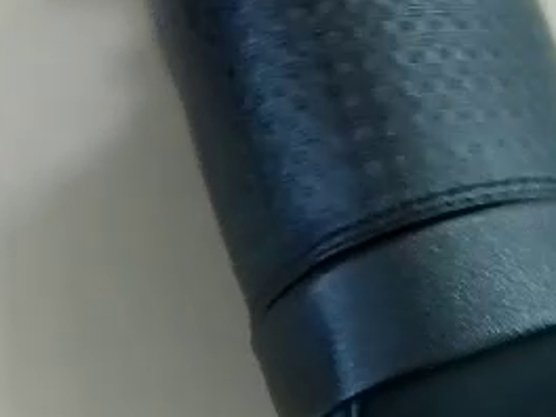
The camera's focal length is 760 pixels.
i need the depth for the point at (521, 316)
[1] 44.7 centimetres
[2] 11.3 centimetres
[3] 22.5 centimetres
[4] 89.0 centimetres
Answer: 2
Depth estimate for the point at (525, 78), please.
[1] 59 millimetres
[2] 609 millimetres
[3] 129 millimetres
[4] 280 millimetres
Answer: 3
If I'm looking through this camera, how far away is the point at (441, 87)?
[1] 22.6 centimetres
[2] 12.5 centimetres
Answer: 2
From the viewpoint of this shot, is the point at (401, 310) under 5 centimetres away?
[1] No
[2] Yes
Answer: 1
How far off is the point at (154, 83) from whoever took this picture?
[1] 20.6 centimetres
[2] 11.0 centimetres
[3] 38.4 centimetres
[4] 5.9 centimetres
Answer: 1
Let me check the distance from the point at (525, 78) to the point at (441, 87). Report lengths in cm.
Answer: 1.7 centimetres
